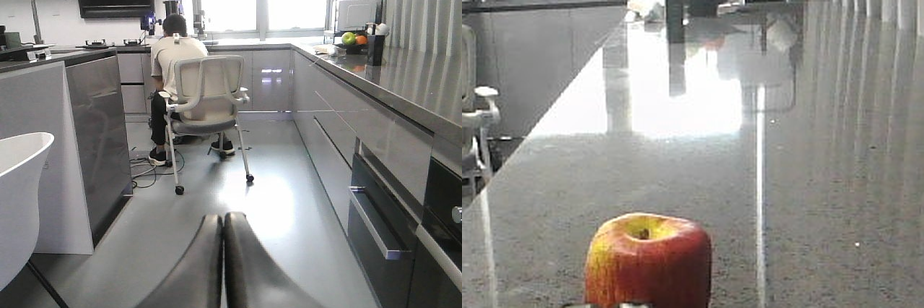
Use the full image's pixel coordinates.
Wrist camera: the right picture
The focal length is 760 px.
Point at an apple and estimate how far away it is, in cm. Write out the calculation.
Location: (648, 277)
Edges: (592, 238), (710, 299)
Apparent span = sqrt((710 - 592)^2 + (299 - 238)^2) = 133 px
Real span: about 6.7 cm
Depth = focal length * real span / apparent span = 760 * 6.7 / 133 = 38.3 cm
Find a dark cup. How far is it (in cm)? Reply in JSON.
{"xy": [674, 11], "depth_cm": 172.4}
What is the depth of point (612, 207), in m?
0.638
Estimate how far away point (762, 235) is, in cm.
55.2
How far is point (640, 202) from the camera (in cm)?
64.6
